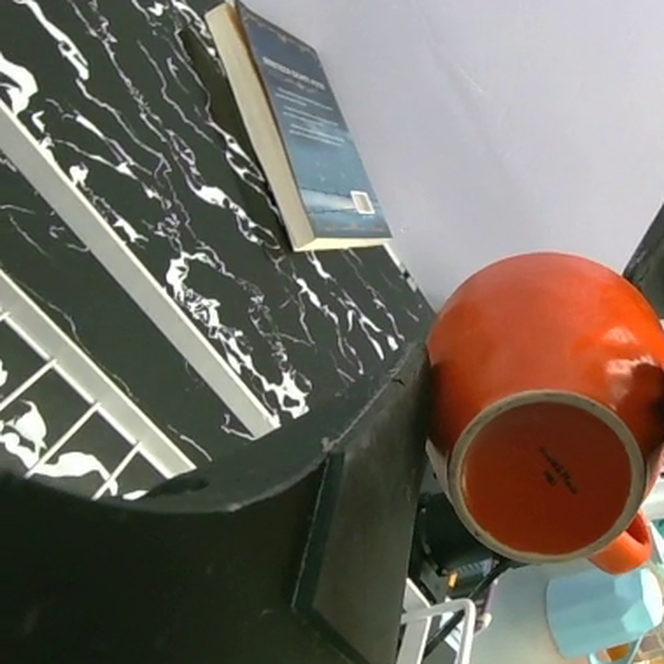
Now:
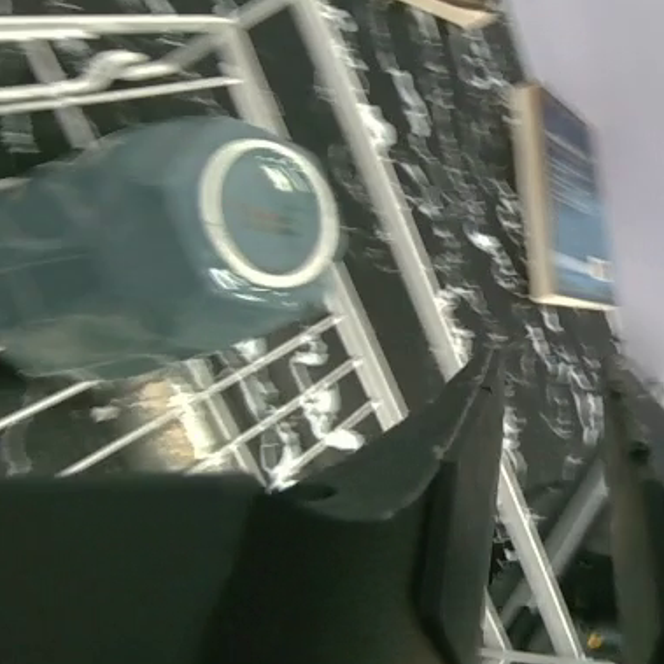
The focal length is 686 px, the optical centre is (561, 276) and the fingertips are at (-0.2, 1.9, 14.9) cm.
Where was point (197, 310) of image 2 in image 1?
out of view
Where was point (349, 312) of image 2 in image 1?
[21, 304]
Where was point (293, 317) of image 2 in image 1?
out of view
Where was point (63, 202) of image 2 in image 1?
out of view
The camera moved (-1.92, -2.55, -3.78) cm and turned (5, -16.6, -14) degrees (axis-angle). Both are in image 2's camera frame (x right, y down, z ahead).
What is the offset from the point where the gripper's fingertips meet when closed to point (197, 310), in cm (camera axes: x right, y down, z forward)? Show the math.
Match in image 1: out of view, so can't triangulate
Depth by eye ≈ 19.7 cm
Right of the camera = (x − centre x) × depth / focal length = (197 − 561) × 19.7 / 686 = -10.5 cm
Down from the camera = (y − centre y) × depth / focal length = (310 − 276) × 19.7 / 686 = 1.0 cm
Offset = (right, down, depth) − fingertips = (-10.5, 1.0, 19.7) − (-0.2, 1.9, 14.9) = (-10.3, -0.9, 4.8) cm
Between the fingers? no
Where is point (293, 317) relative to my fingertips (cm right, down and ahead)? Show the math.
Match in image 1: out of view, so can't triangulate
Depth by eye ≈ 22.1 cm
Right of the camera = (x − centre x) × depth / focal length = (293 − 561) × 22.1 / 686 = -8.6 cm
Down from the camera = (y − centre y) × depth / focal length = (317 − 276) × 22.1 / 686 = 1.3 cm
Offset = (right, down, depth) − fingertips = (-8.6, 1.3, 22.1) − (-0.2, 1.9, 14.9) = (-8.4, -0.6, 7.2) cm
Between the fingers? no
